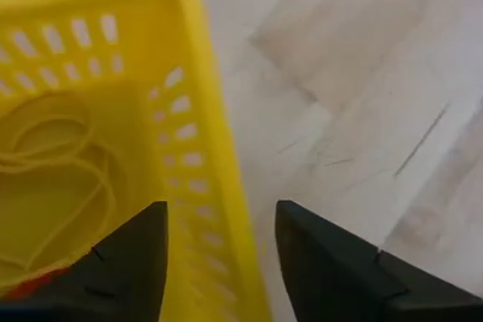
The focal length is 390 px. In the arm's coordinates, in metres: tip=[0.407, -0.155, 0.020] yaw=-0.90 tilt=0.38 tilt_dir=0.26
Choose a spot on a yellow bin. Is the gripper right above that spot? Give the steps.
Yellow bin: pixel (197, 167)
Going straight down, the gripper lands at: (224, 215)
Gap right in the picture ≈ -0.007 m
Gap up in the picture ≈ 0.013 m
Picture right, in the arm's axes = (cos(yaw), sin(yaw)) = (cos(-0.90), sin(-0.90)) = (0.622, -0.783)
Picture up, in the arm's axes = (-sin(yaw), cos(yaw)) = (0.783, 0.622)
Move = gap right × picture right + gap up × picture up = -0.007 × (0.622, -0.783) + 0.013 × (0.783, 0.622) = (0.006, 0.014) m
Goal = tip + move = (0.407, -0.155) + (0.006, 0.014) = (0.413, -0.141) m
Length of the move = √(0.006² + 0.014²) = 0.015 m
Lined up (within 0.02 m)? 0.015 < 0.02, so yes
